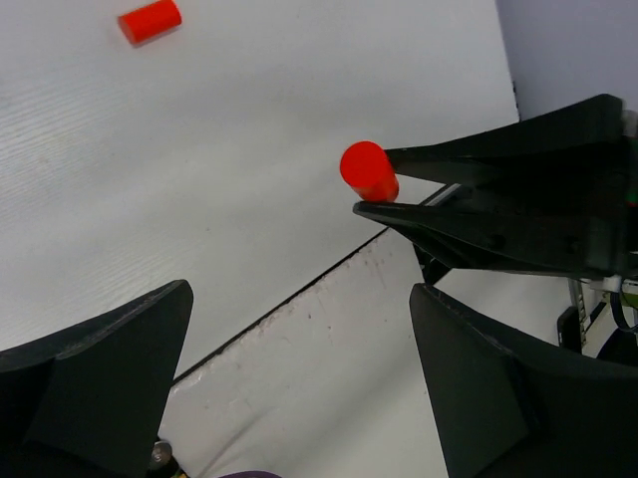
what depth is point column 113, row 191 at
Answer in mm. Roughly is fine.
roughly 358 millimetres
what depth is point column 481, row 295 at
Answer in mm. Roughly is fine.
roughly 694 millimetres
what depth is point column 343, row 374 at
Answer in mm. Roughly is fine.
roughly 536 millimetres
